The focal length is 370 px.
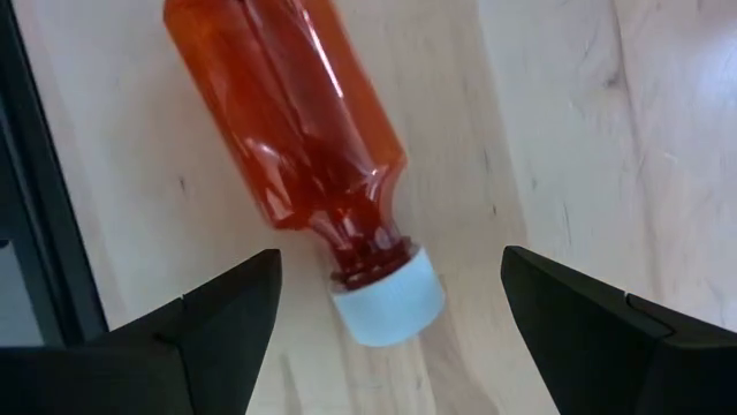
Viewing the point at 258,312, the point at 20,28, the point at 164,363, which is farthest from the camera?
the point at 20,28

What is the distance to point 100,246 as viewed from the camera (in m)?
0.12

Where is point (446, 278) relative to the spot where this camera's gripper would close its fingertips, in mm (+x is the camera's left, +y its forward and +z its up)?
(-17, 18, -6)

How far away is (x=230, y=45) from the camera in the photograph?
9.0 cm

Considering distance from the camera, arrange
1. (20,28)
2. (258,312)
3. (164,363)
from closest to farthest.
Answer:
(164,363) < (258,312) < (20,28)

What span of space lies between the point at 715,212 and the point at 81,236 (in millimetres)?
216

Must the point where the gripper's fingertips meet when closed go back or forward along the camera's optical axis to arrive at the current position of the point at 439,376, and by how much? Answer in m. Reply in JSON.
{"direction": "forward", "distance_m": 0.020}

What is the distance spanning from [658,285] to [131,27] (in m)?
0.20

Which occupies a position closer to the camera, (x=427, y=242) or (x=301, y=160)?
(x=301, y=160)

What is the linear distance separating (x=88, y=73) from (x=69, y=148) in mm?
25

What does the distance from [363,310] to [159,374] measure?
0.06 metres

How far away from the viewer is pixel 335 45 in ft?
0.32

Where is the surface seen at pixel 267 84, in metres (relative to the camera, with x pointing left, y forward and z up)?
(0.024, 0.091, 0.029)

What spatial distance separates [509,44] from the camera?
0.405ft

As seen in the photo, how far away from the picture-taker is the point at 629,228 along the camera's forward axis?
5.06 inches

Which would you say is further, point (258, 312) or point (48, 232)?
point (48, 232)

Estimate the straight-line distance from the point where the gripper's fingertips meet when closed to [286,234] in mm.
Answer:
42

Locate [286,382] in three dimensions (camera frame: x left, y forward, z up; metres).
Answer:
(0.028, 0.128, -0.061)

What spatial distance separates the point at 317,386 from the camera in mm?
128

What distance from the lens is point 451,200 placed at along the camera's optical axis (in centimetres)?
12.6

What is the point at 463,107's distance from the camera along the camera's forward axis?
4.89 inches

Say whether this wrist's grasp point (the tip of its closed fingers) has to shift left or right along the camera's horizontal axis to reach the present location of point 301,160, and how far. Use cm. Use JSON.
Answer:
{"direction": "left", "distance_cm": 2.7}

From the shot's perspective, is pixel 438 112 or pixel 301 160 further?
pixel 438 112

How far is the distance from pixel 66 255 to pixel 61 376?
0.355 feet

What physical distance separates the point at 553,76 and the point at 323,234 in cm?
9.3

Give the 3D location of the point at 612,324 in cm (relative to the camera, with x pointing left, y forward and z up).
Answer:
(-4.4, 6.7, -2.2)

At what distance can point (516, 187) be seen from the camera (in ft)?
0.41
